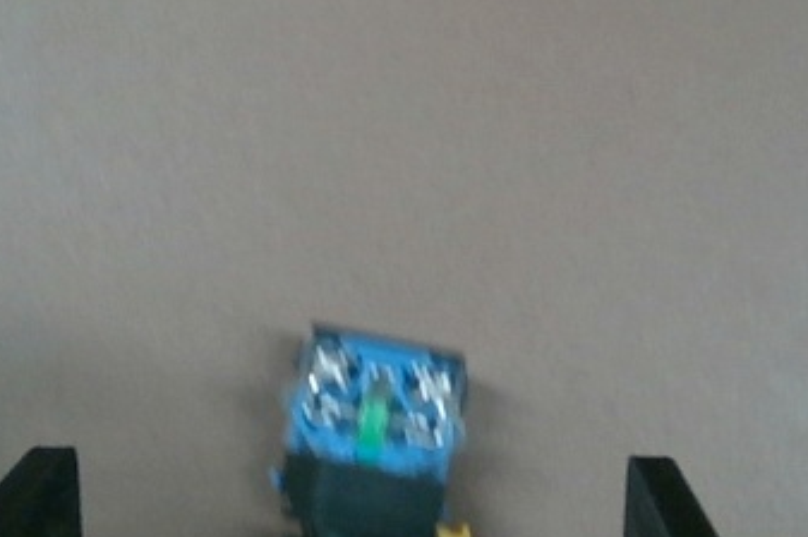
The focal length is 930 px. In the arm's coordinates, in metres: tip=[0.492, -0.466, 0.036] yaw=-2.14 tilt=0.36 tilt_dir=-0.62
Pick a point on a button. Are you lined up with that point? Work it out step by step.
Button: pixel (365, 499)
Where the gripper would land: (357, 504)
Error right in the image: about 0.002 m
Error up in the image: about 0.001 m
Image right, in the arm's axes = (cos(yaw), sin(yaw)) = (cos(-2.14), sin(-2.14)) = (-0.539, -0.842)
Image up, in the arm's axes = (-sin(yaw), cos(yaw)) = (0.842, -0.539)
Move = error right * image right + error up * image up = 0.002 * (-0.539, -0.842) + 0.001 * (0.842, -0.539) = (0.000, -0.002) m
Target = tip + move = (0.492, -0.466) + (0.000, -0.002) = (0.492, -0.468) m
Distance to move = sqrt(0.000^2 + (-0.002)^2) = 0.002 m
Lined up (within 0.02 m)? 0.002 < 0.02, so yes
